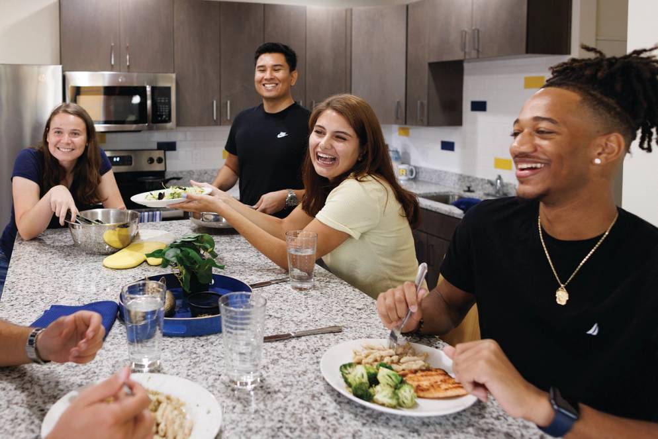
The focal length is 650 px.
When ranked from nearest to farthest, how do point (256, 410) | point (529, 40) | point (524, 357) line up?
point (256, 410), point (524, 357), point (529, 40)

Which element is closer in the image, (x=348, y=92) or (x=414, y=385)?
(x=414, y=385)

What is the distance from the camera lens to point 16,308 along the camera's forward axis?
1743 millimetres

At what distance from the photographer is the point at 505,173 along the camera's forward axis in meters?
4.32

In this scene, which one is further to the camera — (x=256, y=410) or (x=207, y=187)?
(x=207, y=187)

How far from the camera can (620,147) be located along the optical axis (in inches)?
53.0

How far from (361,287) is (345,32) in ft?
10.8

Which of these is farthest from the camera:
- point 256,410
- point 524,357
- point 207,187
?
point 207,187

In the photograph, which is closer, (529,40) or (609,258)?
(609,258)

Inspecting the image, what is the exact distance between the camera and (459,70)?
470 centimetres

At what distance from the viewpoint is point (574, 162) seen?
4.39 ft

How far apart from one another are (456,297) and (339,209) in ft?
1.84

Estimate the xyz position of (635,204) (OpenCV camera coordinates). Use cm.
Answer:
(115, -5, 242)

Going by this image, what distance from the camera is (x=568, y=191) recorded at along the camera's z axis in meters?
1.36

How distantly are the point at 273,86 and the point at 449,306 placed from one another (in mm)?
2128

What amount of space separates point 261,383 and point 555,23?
125 inches

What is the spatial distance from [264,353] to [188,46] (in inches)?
145

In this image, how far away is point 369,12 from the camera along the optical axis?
4.95 m

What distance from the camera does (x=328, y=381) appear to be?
1.24 meters

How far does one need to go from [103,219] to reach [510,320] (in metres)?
1.72

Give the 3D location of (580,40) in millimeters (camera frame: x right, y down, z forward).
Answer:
(1453, -1035, 3738)

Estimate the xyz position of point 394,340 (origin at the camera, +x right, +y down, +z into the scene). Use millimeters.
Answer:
(149, 273, 1462)

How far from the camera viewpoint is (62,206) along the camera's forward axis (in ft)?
8.11
